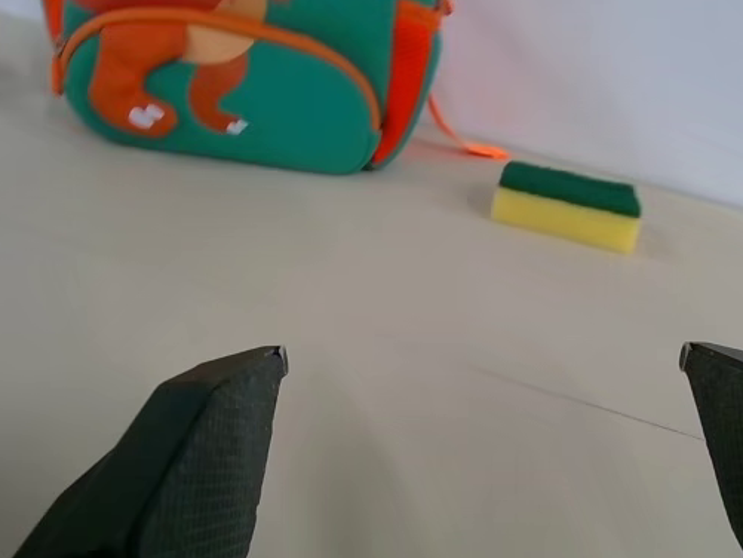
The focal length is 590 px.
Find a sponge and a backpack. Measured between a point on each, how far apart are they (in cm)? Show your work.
Sponge: pixel (567, 204), depth ≈ 40.8 cm
Backpack: pixel (246, 71), depth ≈ 37.5 cm
Gap across the image ≈ 22.7 cm
Depth gap = 40.8 − 37.5 = 3.3 cm
Distance = √(gap across the image² + depth gap²) = √(22.7² + 3.3²) = 22.9 cm
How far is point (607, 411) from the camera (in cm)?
23.2
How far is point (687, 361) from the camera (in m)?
0.104
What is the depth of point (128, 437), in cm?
6.6
